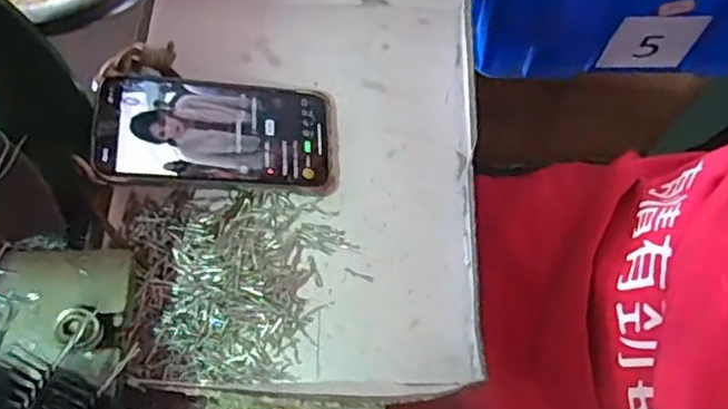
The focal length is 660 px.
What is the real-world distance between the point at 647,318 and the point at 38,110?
37.9cm

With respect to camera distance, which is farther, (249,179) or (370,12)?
(370,12)

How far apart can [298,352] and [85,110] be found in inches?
8.05

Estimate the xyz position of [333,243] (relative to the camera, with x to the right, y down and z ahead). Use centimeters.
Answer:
(-2.0, 2.5, 42.9)

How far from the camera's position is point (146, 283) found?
1.330 feet

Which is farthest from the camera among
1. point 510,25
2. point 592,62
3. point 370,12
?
point 592,62

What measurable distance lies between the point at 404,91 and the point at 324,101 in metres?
0.060

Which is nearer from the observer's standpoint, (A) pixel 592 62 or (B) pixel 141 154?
(B) pixel 141 154

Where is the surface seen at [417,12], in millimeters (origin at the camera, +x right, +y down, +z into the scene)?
(41, -146, 500)

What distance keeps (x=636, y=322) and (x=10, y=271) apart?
347mm

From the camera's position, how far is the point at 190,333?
0.399 m

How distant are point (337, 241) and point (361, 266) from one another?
2.3 centimetres

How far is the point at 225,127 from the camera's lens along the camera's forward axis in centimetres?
42.8

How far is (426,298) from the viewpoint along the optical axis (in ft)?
1.377

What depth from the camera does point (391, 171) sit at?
1.481 feet

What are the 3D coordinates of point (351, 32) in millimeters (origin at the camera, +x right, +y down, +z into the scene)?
(-9, -128, 491)

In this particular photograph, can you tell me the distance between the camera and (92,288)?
35.2 cm

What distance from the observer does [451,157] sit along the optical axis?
0.461 metres

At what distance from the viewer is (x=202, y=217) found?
429mm

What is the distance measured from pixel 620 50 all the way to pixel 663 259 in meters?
0.464

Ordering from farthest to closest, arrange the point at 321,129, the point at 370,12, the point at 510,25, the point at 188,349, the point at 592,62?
the point at 592,62, the point at 510,25, the point at 370,12, the point at 321,129, the point at 188,349

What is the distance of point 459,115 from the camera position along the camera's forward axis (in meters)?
0.476

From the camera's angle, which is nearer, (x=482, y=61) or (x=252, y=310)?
(x=252, y=310)
